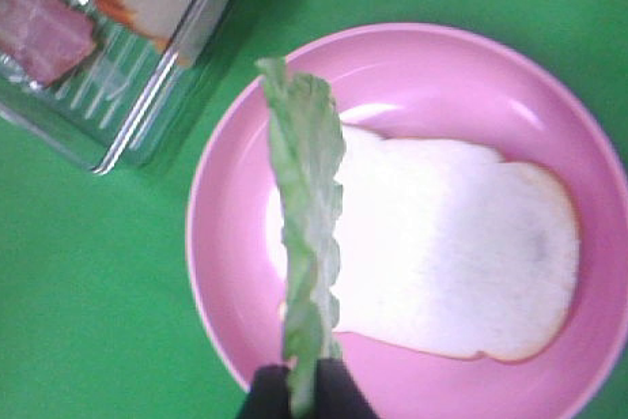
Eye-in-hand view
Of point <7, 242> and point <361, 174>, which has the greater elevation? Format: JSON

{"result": "point <361, 174>"}

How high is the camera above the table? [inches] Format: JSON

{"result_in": 13.8}

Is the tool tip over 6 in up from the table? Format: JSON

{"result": true}

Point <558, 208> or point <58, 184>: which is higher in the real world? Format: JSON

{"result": "point <558, 208>"}

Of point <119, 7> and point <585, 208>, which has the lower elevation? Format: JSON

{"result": "point <585, 208>"}

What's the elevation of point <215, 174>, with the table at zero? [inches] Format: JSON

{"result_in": 1.0}

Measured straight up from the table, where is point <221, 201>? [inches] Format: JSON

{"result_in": 0.7}

